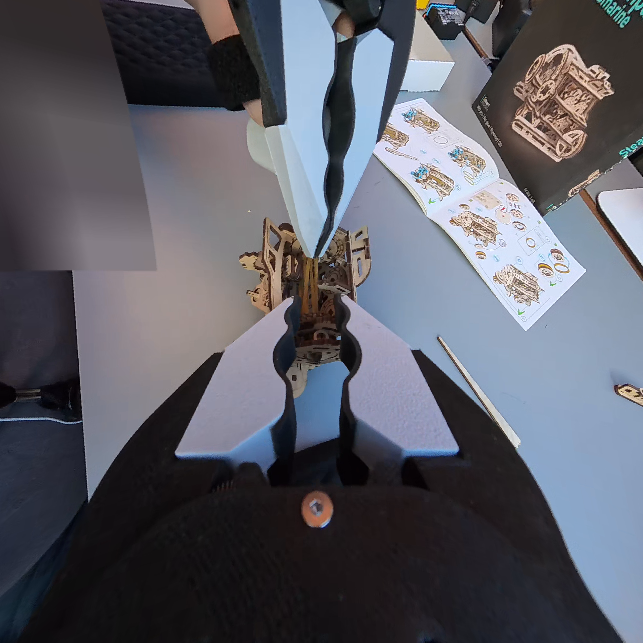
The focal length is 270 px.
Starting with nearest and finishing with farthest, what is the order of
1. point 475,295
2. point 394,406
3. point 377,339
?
1. point 394,406
2. point 377,339
3. point 475,295

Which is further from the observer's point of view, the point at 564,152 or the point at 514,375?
the point at 564,152

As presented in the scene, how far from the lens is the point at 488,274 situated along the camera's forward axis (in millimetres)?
277

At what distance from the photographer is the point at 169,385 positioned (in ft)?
0.589

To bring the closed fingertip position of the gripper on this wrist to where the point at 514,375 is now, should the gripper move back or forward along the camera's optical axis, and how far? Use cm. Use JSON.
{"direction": "forward", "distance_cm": 9.1}

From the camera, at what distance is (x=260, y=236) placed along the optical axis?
23.5 centimetres

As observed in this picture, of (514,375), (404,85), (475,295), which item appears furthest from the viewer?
(404,85)

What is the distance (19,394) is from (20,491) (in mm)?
64

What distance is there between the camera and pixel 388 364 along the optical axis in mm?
89

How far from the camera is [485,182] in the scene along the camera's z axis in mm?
330

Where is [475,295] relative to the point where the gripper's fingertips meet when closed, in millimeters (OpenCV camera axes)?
(154, -13, 114)

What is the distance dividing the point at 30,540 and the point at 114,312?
173 millimetres

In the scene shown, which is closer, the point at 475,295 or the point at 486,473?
the point at 486,473

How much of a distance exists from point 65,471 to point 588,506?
15.85 inches

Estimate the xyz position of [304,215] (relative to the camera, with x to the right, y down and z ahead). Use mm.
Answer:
(-9, -54, 136)

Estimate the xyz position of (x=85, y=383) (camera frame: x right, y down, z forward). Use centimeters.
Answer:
(-14.8, 3.9, 16.9)

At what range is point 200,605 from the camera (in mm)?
40

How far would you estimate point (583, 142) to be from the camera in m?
0.276

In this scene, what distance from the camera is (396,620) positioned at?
0.038m

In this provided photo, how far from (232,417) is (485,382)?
23.4 cm

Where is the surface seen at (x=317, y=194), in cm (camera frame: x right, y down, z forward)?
(-0.2, -6.1, 13.0)

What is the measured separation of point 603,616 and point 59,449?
10.98 inches

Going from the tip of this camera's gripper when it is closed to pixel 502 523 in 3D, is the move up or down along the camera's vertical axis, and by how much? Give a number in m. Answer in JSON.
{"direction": "down", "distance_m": 0.052}

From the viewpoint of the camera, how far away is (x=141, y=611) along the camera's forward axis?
3.9 centimetres

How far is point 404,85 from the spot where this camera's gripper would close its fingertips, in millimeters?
376

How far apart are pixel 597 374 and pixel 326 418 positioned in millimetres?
280

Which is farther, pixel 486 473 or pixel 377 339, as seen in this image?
pixel 377 339
